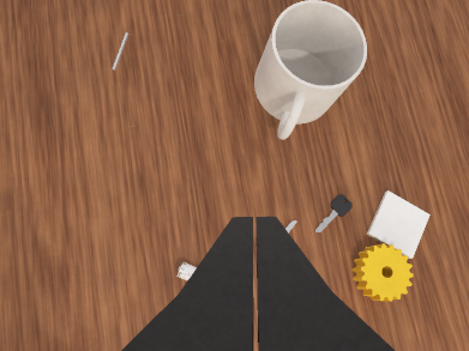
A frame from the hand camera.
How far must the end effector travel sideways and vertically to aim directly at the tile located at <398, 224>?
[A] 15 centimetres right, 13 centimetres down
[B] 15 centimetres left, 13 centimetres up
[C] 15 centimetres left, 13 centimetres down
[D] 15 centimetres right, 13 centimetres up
A
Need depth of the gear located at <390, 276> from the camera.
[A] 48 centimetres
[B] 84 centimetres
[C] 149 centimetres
A
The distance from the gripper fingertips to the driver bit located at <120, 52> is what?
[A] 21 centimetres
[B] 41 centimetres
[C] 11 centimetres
B
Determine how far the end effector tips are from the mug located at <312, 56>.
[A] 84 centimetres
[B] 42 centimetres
B
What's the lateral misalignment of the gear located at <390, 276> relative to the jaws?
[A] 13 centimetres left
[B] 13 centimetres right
B
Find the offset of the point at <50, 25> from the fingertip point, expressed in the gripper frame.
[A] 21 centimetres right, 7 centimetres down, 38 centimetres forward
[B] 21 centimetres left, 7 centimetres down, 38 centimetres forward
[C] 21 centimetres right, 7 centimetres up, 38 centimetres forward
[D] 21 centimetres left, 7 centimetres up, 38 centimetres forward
D
